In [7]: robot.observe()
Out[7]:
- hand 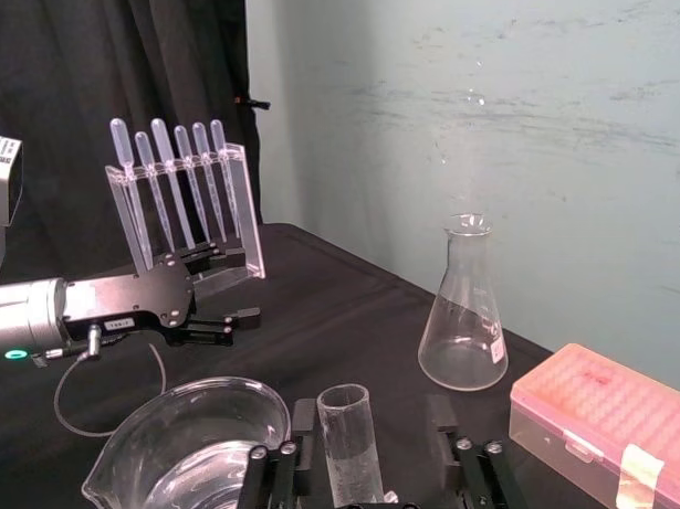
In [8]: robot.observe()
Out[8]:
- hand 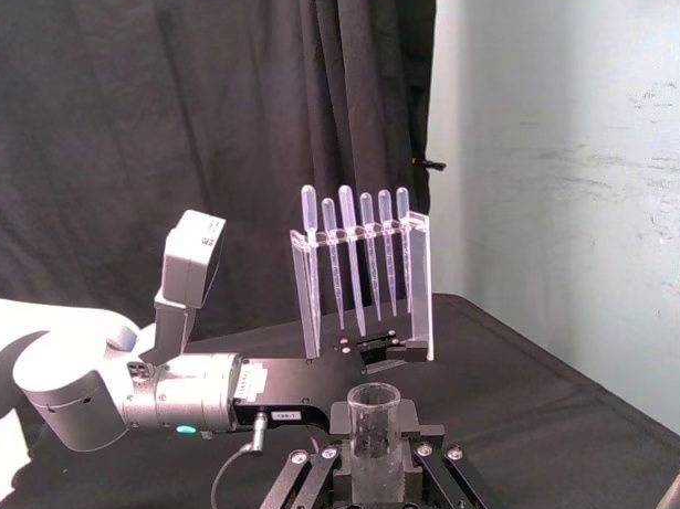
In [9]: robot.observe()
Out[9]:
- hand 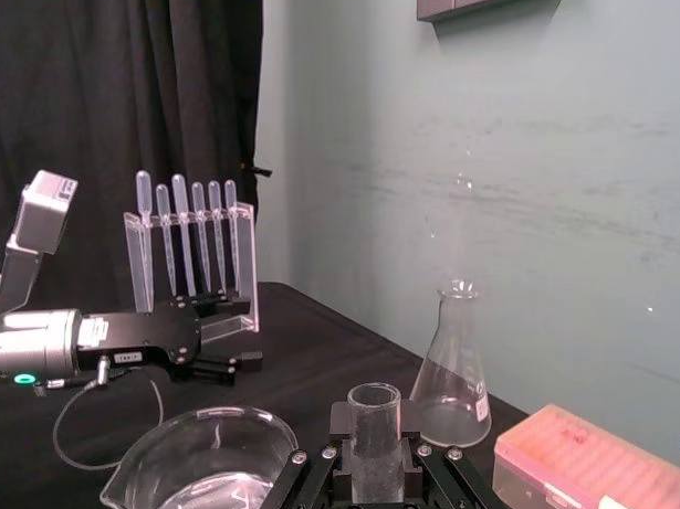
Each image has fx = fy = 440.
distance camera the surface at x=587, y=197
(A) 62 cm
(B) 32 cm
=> A
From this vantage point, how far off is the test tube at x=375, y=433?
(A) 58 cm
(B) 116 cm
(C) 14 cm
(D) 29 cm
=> C
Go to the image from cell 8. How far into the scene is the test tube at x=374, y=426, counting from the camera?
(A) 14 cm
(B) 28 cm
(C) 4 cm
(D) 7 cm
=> A
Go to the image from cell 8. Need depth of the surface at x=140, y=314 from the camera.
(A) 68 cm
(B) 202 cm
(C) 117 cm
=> C
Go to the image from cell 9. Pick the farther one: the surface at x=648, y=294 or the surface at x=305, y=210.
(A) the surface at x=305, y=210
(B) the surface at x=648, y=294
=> A
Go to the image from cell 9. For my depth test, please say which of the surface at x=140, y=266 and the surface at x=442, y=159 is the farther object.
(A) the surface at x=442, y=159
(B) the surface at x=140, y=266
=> A
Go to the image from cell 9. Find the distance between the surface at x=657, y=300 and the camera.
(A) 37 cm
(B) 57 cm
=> B
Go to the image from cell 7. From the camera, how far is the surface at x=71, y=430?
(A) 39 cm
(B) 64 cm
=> A
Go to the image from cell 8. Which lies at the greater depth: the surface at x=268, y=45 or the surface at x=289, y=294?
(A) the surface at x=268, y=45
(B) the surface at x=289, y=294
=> B
